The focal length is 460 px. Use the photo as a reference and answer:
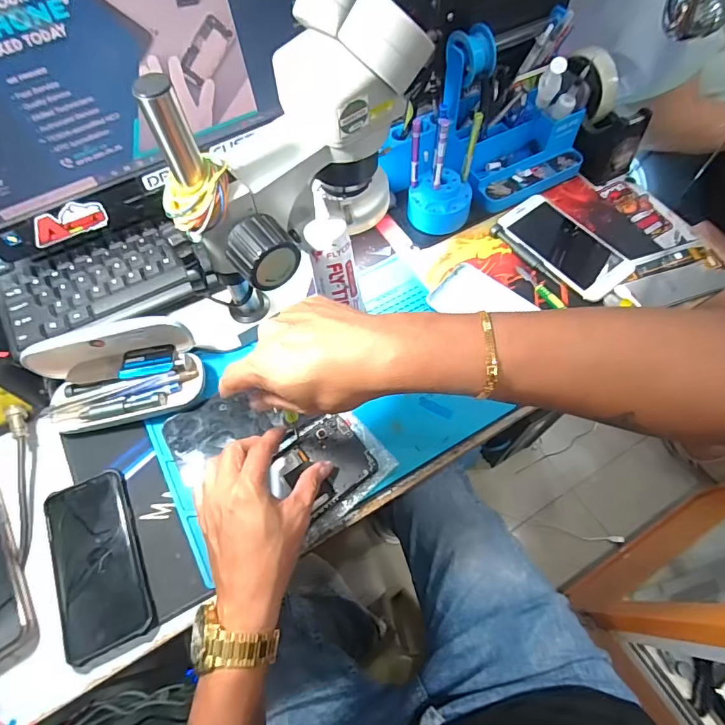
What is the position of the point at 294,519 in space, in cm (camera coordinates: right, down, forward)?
(-5.5, 12.7, 36.9)

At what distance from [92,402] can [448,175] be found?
464 mm

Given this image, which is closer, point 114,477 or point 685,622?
point 114,477

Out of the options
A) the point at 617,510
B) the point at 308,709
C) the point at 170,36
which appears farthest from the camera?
the point at 617,510

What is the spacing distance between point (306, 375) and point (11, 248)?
0.362m

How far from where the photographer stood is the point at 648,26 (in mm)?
558

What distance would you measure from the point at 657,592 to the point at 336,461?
63.1 centimetres

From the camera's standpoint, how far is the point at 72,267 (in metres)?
0.490

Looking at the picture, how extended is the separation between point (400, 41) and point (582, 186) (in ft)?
1.241

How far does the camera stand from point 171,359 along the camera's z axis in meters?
0.469

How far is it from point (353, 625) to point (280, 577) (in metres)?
0.569

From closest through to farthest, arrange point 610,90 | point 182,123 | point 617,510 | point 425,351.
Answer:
1. point 425,351
2. point 182,123
3. point 610,90
4. point 617,510

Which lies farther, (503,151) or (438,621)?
(503,151)

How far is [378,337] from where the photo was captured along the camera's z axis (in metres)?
0.285

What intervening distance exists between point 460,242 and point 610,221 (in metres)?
0.186

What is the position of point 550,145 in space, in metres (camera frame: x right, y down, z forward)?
(0.235, -0.271, 0.574)

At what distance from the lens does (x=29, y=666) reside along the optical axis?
0.409 m

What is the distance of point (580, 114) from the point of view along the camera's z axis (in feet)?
1.832

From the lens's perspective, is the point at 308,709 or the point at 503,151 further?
the point at 503,151

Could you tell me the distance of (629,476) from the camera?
118.0 cm

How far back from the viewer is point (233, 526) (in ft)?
1.158

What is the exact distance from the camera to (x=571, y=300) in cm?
52.5

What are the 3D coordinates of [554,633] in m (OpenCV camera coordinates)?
(0.211, 0.297, 0.502)
